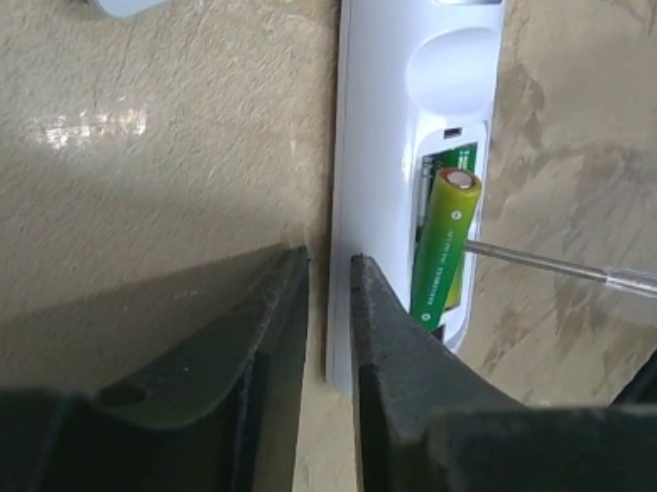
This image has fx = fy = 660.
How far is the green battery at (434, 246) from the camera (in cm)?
15.3
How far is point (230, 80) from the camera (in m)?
0.13
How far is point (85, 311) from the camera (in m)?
0.12
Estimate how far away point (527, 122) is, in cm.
22.1
